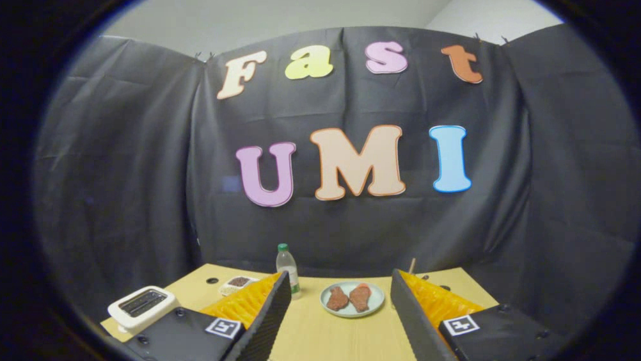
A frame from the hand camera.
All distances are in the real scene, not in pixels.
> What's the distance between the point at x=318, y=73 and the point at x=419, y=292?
38.7 inches
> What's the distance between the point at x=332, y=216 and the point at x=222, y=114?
31.2 inches
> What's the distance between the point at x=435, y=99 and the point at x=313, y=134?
21.3 inches
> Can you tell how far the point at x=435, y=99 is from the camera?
28.3 inches
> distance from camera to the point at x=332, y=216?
32.3 inches
